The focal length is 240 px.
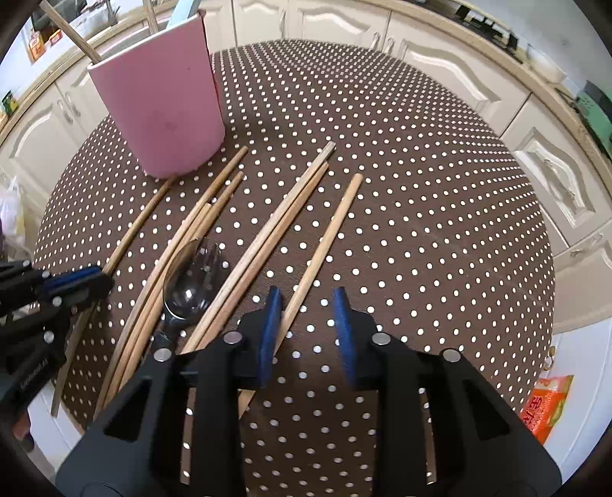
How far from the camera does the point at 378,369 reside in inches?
2.41

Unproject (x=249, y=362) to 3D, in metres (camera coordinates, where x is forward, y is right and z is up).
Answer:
(0.066, -0.018, -0.039)

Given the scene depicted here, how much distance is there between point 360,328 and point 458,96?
0.557 metres

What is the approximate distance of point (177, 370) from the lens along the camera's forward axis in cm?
5.8

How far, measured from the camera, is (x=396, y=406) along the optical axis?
4.4 cm

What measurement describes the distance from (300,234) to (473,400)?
0.136 meters

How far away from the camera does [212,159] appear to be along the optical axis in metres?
0.180

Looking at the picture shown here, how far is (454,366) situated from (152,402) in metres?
0.089

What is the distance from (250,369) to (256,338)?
0.015 meters

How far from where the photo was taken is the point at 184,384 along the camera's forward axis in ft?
0.192

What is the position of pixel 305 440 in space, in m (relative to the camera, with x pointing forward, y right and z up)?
(0.105, -0.001, -0.125)

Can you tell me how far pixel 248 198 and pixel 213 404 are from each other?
0.143 meters

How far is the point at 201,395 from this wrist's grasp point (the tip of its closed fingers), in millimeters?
87

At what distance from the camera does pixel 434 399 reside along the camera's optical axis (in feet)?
0.174

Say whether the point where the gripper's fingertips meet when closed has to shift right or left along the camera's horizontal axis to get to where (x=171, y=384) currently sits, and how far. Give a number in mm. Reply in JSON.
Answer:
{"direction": "left", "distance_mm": 42}

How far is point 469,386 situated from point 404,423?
0.028 m

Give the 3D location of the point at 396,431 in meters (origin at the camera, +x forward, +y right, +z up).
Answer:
(0.036, 0.020, -0.043)

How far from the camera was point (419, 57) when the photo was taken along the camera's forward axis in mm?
377

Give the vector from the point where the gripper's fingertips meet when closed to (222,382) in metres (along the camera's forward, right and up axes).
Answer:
(-0.077, -0.024, -0.003)

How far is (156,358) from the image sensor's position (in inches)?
2.29

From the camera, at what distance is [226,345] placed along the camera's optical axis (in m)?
0.069
